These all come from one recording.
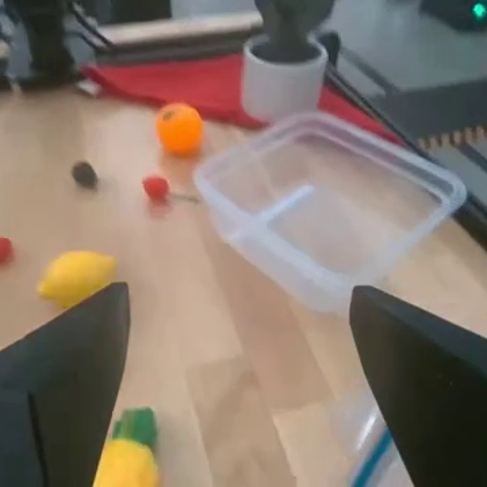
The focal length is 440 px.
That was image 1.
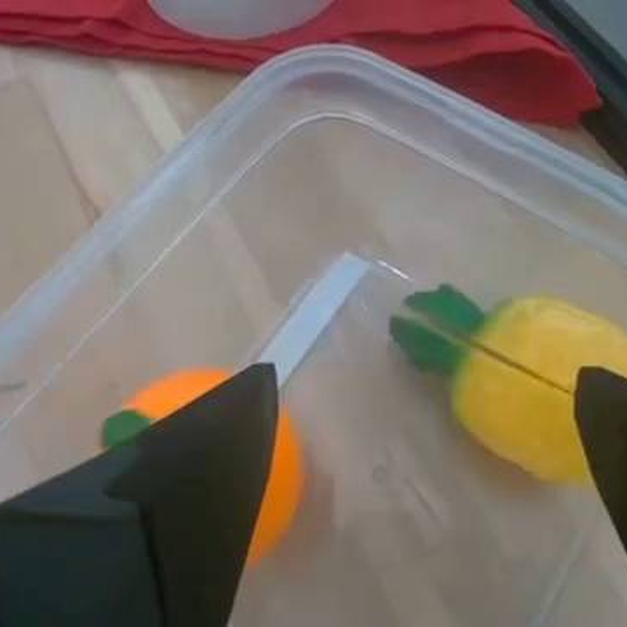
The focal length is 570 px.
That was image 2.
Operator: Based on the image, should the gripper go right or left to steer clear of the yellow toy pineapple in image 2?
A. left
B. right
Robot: A
